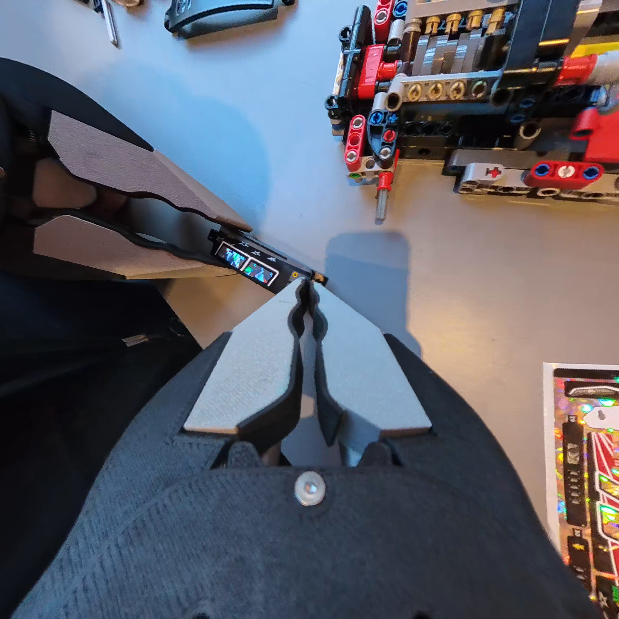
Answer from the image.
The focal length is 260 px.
[request] What is the distance between point (201, 26) and point (85, 396), measured point to point? Measure in mm. Number only.
[reply] 269
[request] What is the distance between point (561, 103) and point (151, 375), measured point to point? Measure in mm. Number only.
[reply] 268
[request] What is the distance between point (302, 241) and point (447, 267), measured point to point? Measure in mm. Number only.
[reply] 86
[request] which one closer to camera, point (561, 103) or point (6, 566)?
[reply] point (561, 103)
[request] Depth comparison between point (85, 396) and point (447, 267): which is farther?
[reply] point (85, 396)
[request] Estimate the distance between the camera and point (151, 375). Measure in mm. Number only.
[reply] 195
[request] How far away does point (302, 241) sit from the point where this was shot? Measure in mm. Number only.
[reply] 167
